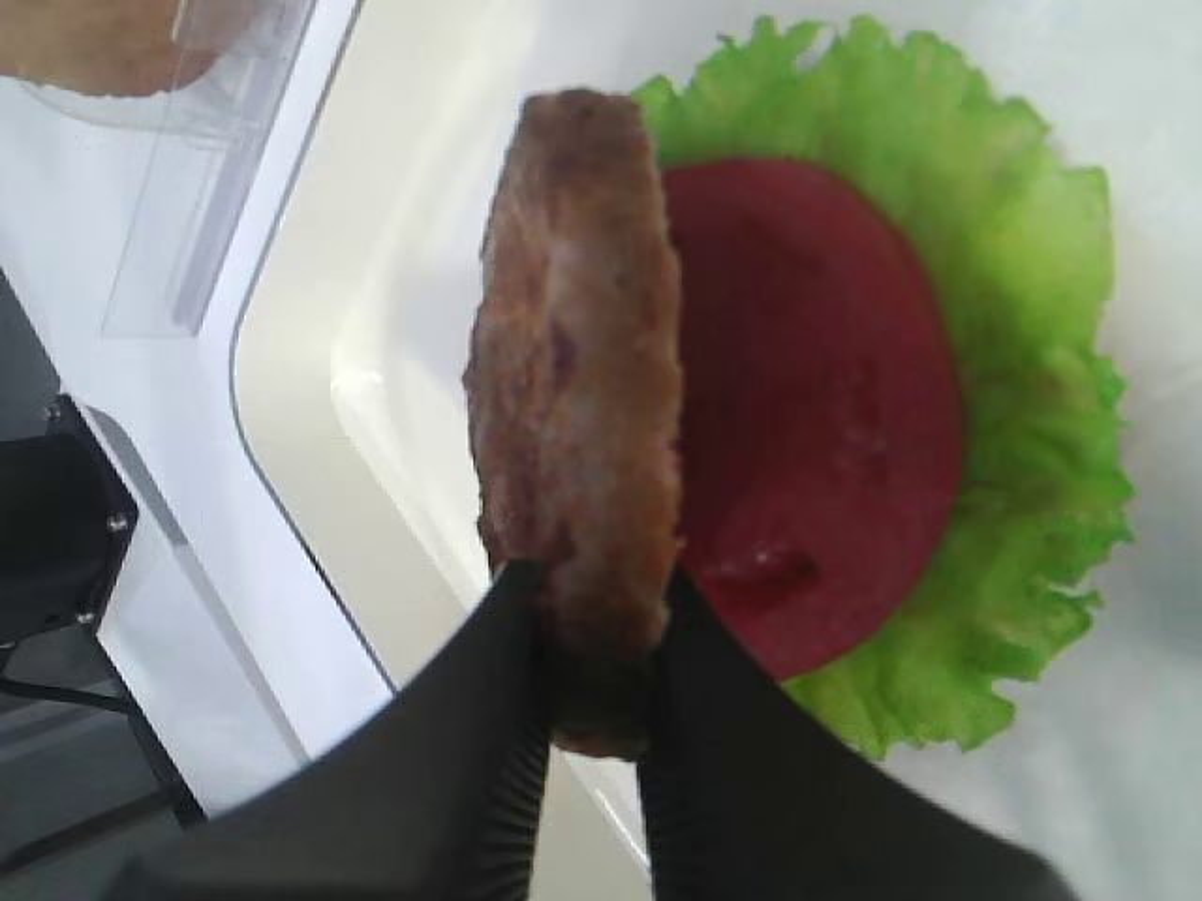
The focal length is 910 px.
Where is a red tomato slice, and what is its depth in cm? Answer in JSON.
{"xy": [827, 434], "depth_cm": 13.6}
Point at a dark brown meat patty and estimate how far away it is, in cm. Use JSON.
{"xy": [577, 376], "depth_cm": 9.2}
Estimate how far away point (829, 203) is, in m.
0.134
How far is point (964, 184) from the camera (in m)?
0.126
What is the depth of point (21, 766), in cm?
206.3
